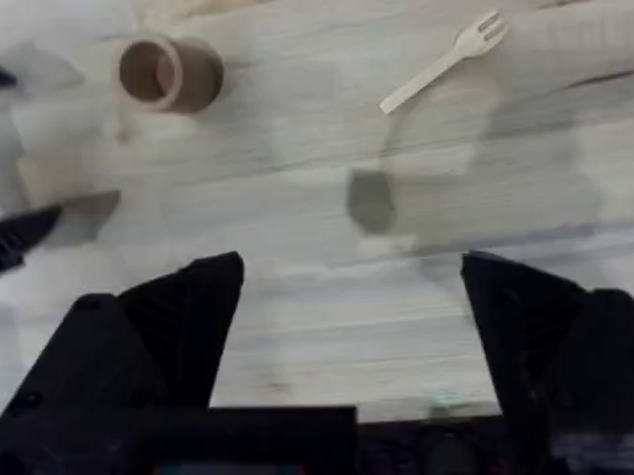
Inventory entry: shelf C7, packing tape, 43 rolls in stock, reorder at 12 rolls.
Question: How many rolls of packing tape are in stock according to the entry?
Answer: 43 rolls

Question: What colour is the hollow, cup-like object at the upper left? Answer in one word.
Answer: Brown

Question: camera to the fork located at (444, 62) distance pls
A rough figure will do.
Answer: 367 millimeters

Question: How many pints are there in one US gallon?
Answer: 8 pints

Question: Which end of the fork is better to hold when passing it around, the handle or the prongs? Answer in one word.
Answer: Handle

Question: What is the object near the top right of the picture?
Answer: A small pale fork

